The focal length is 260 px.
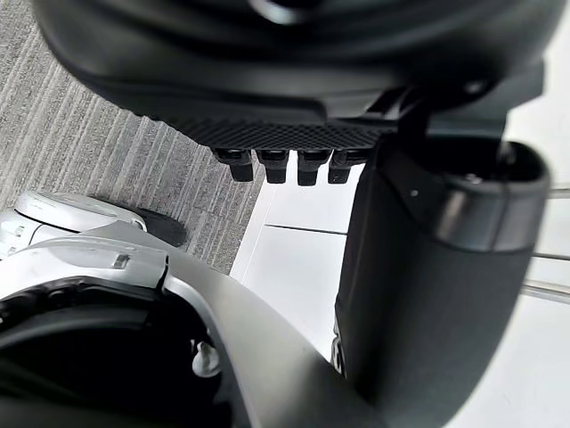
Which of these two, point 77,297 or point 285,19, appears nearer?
point 285,19

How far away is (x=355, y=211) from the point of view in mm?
62

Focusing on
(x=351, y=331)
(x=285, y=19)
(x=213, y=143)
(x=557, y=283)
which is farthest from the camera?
(x=557, y=283)

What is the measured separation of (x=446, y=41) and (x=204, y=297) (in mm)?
66

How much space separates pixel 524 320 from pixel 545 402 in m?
0.045

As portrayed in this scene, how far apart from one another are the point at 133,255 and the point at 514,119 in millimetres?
273

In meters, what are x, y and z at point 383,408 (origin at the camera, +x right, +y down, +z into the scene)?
(0.018, 0.039, 0.057)

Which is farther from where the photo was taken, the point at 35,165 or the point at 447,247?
the point at 35,165

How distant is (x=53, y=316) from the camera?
6.3cm

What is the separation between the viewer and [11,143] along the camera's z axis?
1.467ft

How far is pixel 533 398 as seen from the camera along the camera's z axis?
150 millimetres

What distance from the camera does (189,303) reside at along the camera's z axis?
0.225 feet

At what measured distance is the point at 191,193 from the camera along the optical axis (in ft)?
1.977

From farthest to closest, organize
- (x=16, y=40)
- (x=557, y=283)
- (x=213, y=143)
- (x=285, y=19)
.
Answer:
(x=16, y=40)
(x=557, y=283)
(x=213, y=143)
(x=285, y=19)

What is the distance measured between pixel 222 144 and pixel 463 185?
2.73 inches

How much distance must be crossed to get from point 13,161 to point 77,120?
0.125 metres

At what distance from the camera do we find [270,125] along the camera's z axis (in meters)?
0.069

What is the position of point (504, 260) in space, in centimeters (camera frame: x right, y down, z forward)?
(3.3, 0.5, 4.3)

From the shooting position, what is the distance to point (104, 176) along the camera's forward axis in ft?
1.705

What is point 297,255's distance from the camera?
1.385 feet

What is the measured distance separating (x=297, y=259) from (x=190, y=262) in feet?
1.129

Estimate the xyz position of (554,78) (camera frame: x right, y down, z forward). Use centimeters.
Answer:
(19.2, -11.2, 19.6)

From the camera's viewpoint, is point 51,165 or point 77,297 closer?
point 77,297
